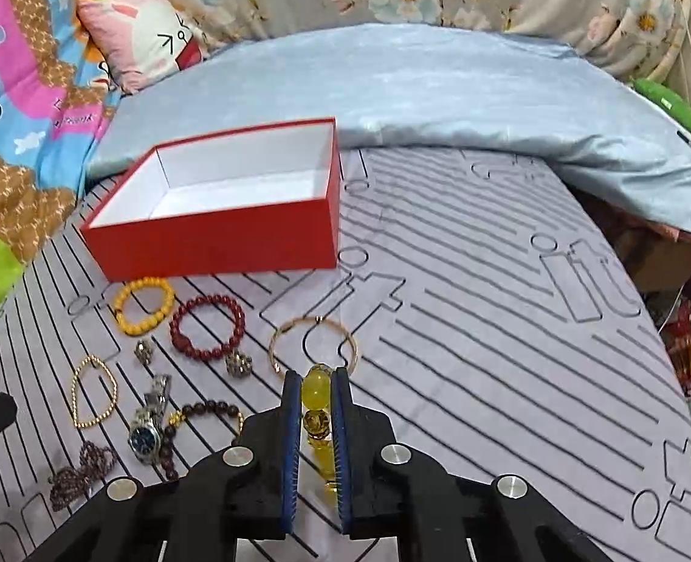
* **the pale blue quilt @ (406, 89)/the open red box @ (224, 222) closer to camera:** the open red box
* **camera depth of the spot at (618, 438):** 0.176 m
* **the spot at (451, 207) camera range:** 0.357 m
* **nearer to lens (the spot at (236, 191) / the spot at (171, 342)):** the spot at (171, 342)
* **the spot at (240, 186)/the spot at (332, 558) farther from lens:** the spot at (240, 186)
* **the spot at (414, 114) depth estimate:** 0.468 m
* **measured distance the pale blue quilt @ (406, 89) to the spot at (618, 438):** 0.566 m
